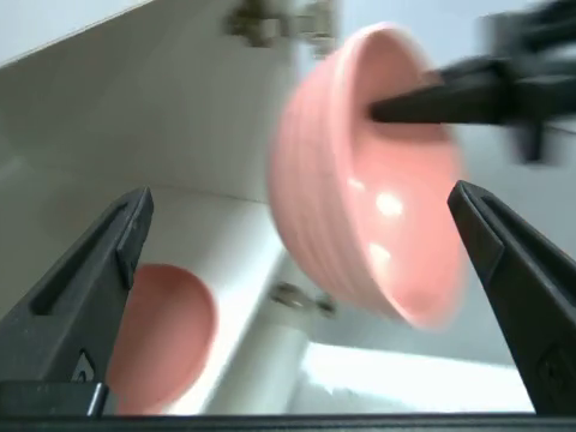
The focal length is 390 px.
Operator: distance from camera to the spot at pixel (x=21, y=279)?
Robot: 46.9 centimetres
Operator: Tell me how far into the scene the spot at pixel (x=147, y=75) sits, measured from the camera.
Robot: 43.8 centimetres
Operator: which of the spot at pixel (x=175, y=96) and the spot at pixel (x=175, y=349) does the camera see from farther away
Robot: the spot at pixel (x=175, y=96)
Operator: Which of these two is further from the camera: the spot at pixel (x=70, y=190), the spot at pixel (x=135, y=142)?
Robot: the spot at pixel (x=70, y=190)
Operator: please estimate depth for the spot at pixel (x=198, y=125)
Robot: 46.0 centimetres
